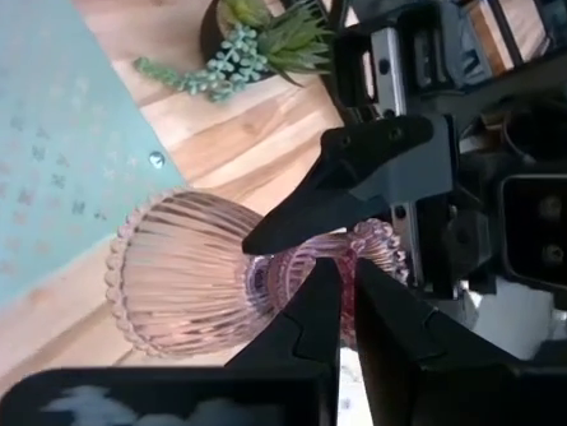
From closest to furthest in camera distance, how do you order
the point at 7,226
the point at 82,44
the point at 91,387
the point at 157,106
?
1. the point at 91,387
2. the point at 7,226
3. the point at 82,44
4. the point at 157,106

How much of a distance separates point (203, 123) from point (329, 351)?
0.418 m

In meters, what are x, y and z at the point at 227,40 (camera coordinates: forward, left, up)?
(0.420, 0.055, 0.173)

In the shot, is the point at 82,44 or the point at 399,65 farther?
the point at 82,44

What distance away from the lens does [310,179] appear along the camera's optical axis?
0.163 meters

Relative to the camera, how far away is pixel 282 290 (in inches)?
5.38

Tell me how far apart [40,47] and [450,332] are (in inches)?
9.47

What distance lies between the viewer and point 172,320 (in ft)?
0.441

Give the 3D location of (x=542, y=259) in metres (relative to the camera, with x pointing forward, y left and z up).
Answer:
(0.152, -0.100, -0.018)

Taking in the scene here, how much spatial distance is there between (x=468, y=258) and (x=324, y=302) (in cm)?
11.4

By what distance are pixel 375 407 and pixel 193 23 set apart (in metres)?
0.482

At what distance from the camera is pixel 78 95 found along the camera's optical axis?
0.751ft

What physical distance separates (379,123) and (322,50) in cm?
30.7

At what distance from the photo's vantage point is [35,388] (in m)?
0.035

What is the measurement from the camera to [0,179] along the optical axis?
196 mm

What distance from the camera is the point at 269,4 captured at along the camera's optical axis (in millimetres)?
581

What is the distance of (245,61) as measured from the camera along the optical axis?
0.426 metres

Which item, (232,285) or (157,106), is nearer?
(232,285)

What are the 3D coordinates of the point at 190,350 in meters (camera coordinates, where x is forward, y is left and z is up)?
(0.133, 0.029, -0.043)

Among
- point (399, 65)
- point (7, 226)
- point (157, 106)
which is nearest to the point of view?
point (399, 65)

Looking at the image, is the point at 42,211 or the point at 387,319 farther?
the point at 42,211

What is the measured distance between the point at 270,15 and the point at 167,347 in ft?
1.332

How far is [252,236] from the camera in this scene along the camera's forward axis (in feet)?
0.441
